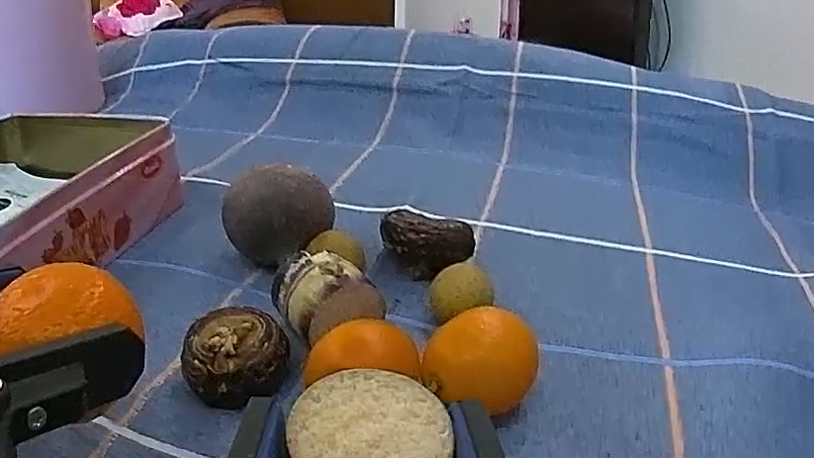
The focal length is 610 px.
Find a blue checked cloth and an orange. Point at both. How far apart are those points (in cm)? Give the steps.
Blue checked cloth: at (751, 382), depth ≈ 19.3 cm
Orange: at (482, 355), depth ≈ 18.1 cm
Difference across the image ≈ 11.3 cm
Depth difference = 19.3 - 18.1 = 1.2 cm
Total distance = √(difference across the image² + depth difference²) = √(11.3² + 1.2²) = 11.4 cm
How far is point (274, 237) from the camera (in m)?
0.26
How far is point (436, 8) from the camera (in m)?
3.54
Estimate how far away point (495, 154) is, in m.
0.39
